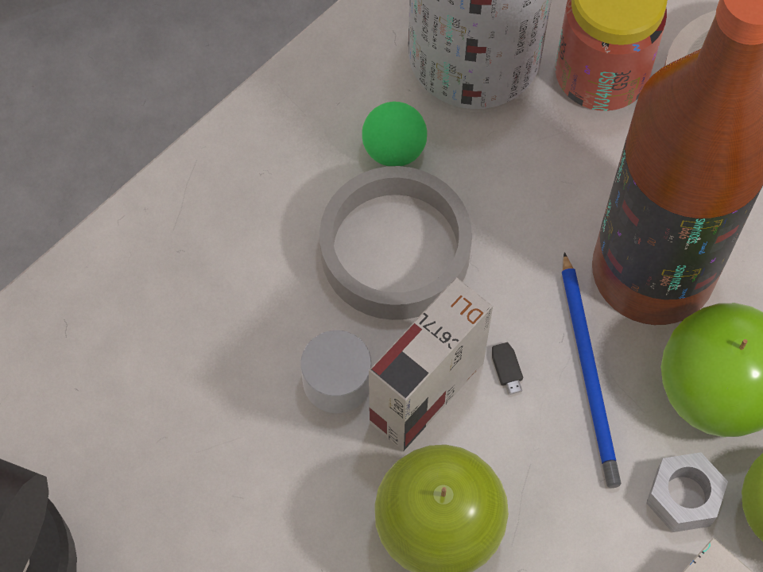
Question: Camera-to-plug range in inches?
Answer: Depth: 39.1 in.

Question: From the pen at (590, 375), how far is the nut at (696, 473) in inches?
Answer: Around 3.3 in, point to point.

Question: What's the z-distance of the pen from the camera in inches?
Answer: The camera is 38.9 in from the pen.

